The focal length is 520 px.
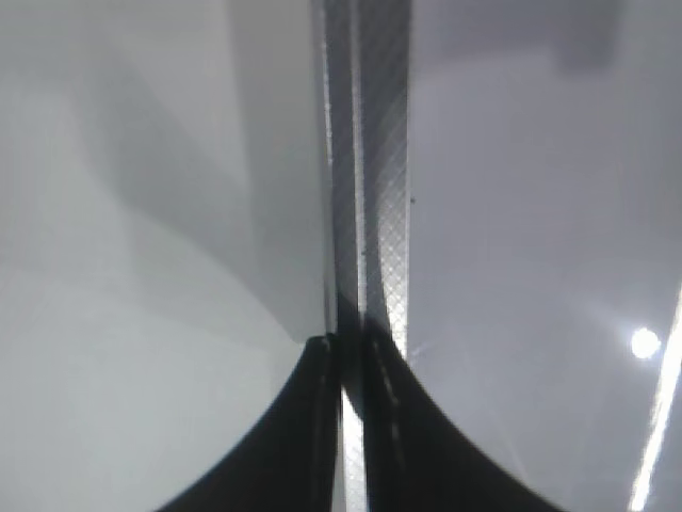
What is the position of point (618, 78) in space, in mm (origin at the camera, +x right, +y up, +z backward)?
(63, 36, -120)

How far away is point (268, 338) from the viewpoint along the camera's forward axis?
5.68 inches

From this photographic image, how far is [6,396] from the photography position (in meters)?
0.142

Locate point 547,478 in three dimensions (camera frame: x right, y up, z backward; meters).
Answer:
(0.067, -0.077, -0.171)

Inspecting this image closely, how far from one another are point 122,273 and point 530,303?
0.106 m

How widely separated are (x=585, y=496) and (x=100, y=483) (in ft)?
0.510

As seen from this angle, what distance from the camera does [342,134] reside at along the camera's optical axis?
11.8 centimetres

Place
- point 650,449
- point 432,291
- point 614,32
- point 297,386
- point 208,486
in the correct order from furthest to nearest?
point 650,449 > point 432,291 > point 614,32 > point 297,386 > point 208,486

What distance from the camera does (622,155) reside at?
12.8 centimetres

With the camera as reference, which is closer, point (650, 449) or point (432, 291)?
point (432, 291)

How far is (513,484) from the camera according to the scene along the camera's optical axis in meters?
0.067

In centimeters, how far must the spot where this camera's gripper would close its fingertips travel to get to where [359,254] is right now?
3.2

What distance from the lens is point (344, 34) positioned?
111mm

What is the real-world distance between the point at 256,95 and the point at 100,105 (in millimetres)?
33

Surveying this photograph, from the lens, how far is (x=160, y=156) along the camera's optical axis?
12.0 centimetres

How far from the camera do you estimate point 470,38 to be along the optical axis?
0.114 m

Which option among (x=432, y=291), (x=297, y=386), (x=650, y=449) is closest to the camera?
(x=297, y=386)

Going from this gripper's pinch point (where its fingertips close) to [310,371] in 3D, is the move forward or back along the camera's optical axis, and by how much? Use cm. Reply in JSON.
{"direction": "back", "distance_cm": 2.2}

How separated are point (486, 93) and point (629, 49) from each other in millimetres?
33

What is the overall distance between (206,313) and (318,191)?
4.5 cm

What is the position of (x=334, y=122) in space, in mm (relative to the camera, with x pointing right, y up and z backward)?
(-2, 26, -117)

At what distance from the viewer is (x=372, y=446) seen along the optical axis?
9.3 cm

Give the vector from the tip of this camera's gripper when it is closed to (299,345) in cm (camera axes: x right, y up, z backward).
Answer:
(-1.4, 0.6, -2.6)

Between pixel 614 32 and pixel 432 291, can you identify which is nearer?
pixel 614 32

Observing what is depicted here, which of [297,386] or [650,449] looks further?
[650,449]

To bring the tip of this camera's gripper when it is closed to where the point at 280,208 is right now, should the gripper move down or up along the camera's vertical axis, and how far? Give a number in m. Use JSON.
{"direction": "up", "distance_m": 0.043}
